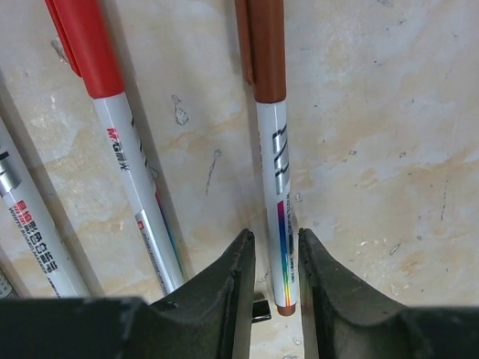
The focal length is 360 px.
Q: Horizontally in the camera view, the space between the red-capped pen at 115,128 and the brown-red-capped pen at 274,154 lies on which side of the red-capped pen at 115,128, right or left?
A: right
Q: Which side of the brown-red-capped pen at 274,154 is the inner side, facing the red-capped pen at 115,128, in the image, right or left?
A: left
